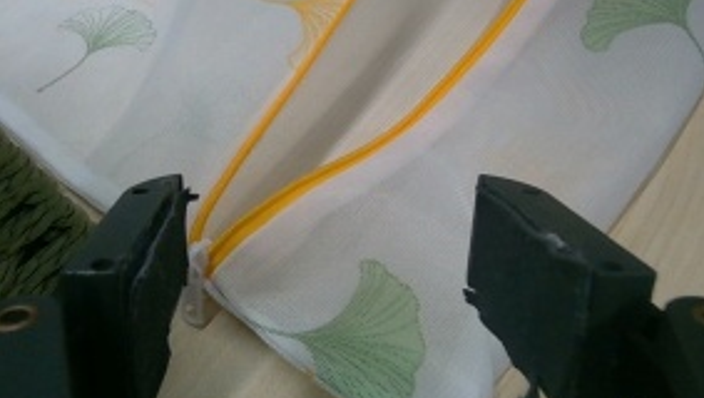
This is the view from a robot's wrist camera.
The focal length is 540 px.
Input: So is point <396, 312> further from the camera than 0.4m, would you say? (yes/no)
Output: No.
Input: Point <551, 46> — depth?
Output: Roughly 0.22m from the viewpoint.
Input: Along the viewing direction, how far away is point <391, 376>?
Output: 0.15m or so.
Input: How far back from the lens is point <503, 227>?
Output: Close to 0.09m.
